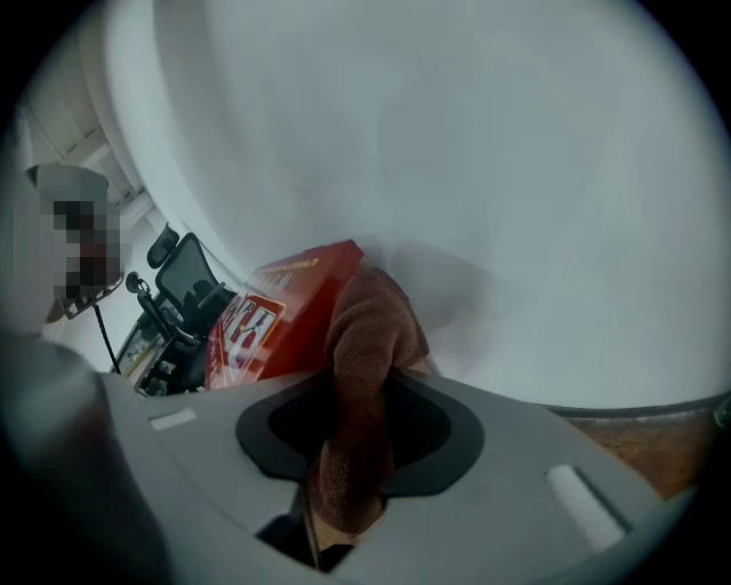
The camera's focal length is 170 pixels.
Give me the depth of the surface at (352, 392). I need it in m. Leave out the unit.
0.094
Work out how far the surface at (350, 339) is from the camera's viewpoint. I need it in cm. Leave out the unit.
10.1
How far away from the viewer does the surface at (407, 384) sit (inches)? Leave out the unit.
3.4
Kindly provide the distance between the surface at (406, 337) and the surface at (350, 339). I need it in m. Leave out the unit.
0.039
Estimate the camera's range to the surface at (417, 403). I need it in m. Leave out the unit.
0.074
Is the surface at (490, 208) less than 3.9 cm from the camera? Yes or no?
No
